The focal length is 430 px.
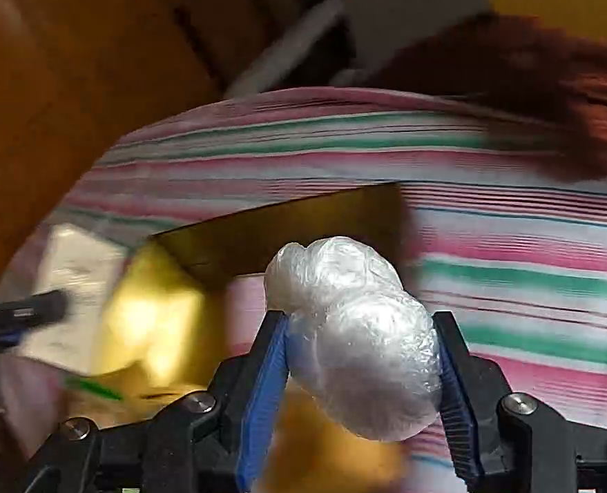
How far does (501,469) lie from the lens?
0.209 ft

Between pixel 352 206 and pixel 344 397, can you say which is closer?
pixel 344 397

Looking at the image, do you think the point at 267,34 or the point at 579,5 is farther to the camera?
the point at 267,34

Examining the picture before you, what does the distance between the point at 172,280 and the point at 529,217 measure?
13.53 inches

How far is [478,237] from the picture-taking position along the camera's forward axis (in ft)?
0.94

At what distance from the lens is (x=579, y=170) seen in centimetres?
27.7

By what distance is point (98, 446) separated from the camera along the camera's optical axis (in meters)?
0.07

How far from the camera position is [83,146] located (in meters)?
0.97

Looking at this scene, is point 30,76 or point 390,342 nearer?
point 390,342

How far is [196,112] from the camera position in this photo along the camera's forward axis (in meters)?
0.74

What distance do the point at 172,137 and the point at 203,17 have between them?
697mm

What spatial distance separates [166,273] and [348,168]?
216mm

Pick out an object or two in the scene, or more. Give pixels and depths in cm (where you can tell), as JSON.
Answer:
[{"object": "gold tin", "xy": [299, 224], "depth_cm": 34.6}, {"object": "crumpled clear plastic wad", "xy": [361, 342]}, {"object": "silver carton", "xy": [74, 300], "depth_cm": 25.3}]

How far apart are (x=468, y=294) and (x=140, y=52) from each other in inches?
44.41

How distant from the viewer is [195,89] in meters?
1.22

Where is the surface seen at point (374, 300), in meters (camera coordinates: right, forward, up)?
(0.018, 0.110, -0.014)

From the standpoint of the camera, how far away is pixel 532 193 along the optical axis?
0.29 m

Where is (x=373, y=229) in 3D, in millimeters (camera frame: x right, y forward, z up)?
(54, 326, 13)
